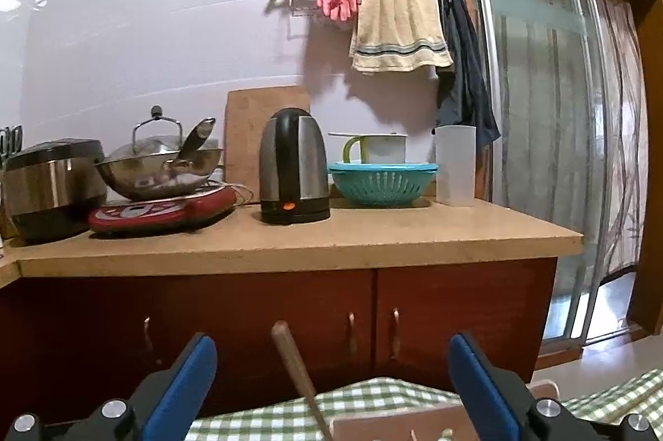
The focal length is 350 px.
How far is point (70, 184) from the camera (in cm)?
64.4
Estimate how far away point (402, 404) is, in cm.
45.5
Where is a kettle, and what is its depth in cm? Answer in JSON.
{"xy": [294, 166], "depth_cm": 64.5}
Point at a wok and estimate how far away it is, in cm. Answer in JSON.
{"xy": [158, 166], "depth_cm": 65.0}
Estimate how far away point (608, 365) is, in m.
1.242
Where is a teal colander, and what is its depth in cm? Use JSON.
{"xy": [382, 182], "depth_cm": 79.9}
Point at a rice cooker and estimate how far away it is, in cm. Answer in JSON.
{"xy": [51, 188], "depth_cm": 60.2}
